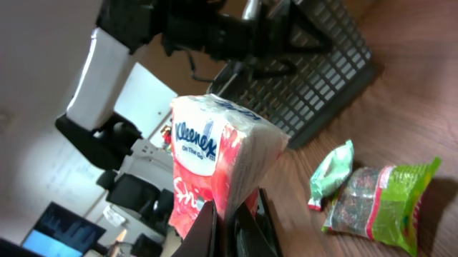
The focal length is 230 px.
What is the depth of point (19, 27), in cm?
204.1
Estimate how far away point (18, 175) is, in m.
2.78
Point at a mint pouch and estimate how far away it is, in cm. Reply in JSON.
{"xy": [374, 211], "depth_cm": 34.6}
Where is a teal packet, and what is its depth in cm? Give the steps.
Position in the image: (333, 171)
Endpoints: (308, 202), (353, 146)
Apparent span = sqrt((353 - 308)**2 + (202 - 146)**2) = 72 px
Actual span ~ 14.7 cm
Depth = focal length * actual span / apparent span = 230 * 14.7 / 72 = 47.0 cm
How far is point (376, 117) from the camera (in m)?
0.50
